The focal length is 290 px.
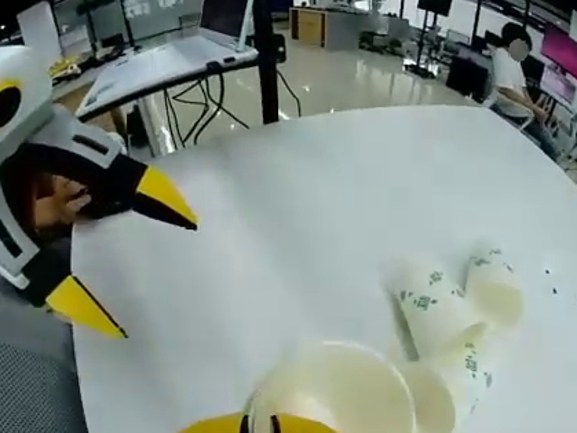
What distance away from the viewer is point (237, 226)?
34.2 centimetres

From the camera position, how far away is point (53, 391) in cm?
17.7

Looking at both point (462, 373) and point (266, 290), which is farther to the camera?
point (266, 290)

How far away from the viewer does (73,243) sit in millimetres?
321

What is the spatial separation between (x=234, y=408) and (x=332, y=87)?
2777 mm

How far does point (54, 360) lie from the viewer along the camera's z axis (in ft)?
0.65

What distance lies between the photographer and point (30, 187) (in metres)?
0.14

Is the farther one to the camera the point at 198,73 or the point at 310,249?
the point at 198,73

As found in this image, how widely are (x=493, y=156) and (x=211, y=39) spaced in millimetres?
639

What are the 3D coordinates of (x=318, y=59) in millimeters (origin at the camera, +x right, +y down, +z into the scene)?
(425, -2029, 3312)

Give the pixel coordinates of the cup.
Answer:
[336,403]

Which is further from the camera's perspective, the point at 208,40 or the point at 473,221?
the point at 208,40

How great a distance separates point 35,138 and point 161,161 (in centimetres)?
33.3

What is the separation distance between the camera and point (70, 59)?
1.25 m

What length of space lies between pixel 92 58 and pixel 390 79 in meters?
2.91

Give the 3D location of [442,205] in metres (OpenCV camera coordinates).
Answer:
(0.231, -0.026, 0.392)

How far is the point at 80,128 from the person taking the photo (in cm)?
14.7

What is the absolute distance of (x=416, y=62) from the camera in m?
3.31
